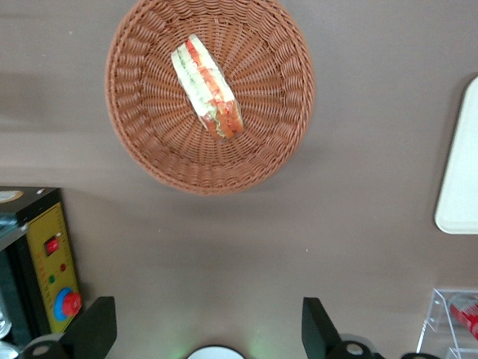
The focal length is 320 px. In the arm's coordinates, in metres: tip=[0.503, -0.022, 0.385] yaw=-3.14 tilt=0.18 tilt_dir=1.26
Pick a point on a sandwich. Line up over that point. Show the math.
Sandwich: pixel (215, 105)
Going straight down, the gripper lands at: (239, 155)
Gap right in the image ~ -0.024 m
Gap up in the image ~ 0.084 m
Image right, in the arm's axes = (cos(yaw), sin(yaw)) = (cos(-3.14), sin(-3.14)) = (-1.000, -0.002)
Image up, in the arm's axes = (-sin(yaw), cos(yaw)) = (0.002, -1.000)
Move = gap right * image right + gap up * image up = -0.024 * (-1.000, -0.002) + 0.084 * (0.002, -1.000) = (0.024, -0.084) m
Target = tip + move = (0.503, -0.022) + (0.024, -0.084) = (0.527, -0.106) m
Length of the move = sqrt(0.024**2 + (-0.084)**2) = 0.087 m
Lined up before the move (within 0.02 m)? 0.087 >= 0.02, so no
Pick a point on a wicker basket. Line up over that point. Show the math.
Wicker basket: pixel (253, 38)
Going straight down, the gripper lands at: (239, 155)
Gap right in the image ~ 0.021 m
Gap up in the image ~ 0.171 m
Image right, in the arm's axes = (cos(yaw), sin(yaw)) = (cos(-3.14), sin(-3.14)) = (-1.000, -0.002)
Image up, in the arm's axes = (-sin(yaw), cos(yaw)) = (0.002, -1.000)
Move = gap right * image right + gap up * image up = 0.021 * (-1.000, -0.002) + 0.171 * (0.002, -1.000) = (-0.021, -0.171) m
Target = tip + move = (0.503, -0.022) + (-0.021, -0.171) = (0.482, -0.193) m
Length of the move = sqrt((-0.021)**2 + (-0.171)**2) = 0.172 m
Lined up before the move (within 0.02 m)? 0.172 >= 0.02, so no
